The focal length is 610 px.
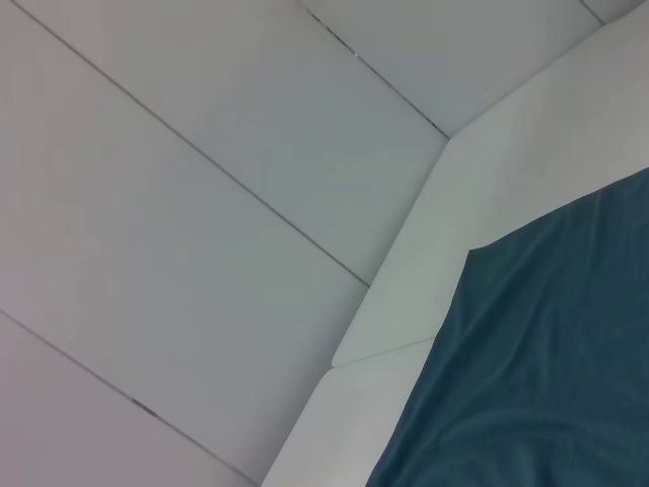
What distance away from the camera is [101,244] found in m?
1.030

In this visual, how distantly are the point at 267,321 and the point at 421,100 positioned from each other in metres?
0.590

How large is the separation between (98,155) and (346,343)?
538 millimetres

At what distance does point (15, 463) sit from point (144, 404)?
0.644ft

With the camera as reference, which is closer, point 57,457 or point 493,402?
point 493,402

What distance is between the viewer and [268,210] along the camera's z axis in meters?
1.180

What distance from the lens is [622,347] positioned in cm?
47.7

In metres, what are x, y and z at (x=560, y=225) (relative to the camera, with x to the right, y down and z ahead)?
(0.249, -0.023, 0.671)

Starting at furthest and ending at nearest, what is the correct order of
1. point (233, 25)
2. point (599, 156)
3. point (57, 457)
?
point (233, 25), point (57, 457), point (599, 156)

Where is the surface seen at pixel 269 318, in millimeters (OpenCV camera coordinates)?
(-113, 131, 1132)

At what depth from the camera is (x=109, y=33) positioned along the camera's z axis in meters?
1.110

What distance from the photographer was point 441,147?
4.517ft

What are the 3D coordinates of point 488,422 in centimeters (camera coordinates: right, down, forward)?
(14.1, 15.7, 55.3)

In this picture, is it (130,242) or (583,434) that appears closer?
(583,434)

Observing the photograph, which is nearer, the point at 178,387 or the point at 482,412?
the point at 482,412

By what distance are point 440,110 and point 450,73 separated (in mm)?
101

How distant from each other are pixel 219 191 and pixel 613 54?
68.6 cm

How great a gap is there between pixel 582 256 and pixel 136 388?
0.721m

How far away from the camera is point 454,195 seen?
3.552 feet

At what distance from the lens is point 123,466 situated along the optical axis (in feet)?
3.164

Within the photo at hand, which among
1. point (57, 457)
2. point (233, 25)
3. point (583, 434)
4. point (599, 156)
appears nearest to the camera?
point (583, 434)

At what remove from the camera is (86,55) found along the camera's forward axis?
1084 millimetres

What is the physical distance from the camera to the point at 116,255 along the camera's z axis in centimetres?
103.6
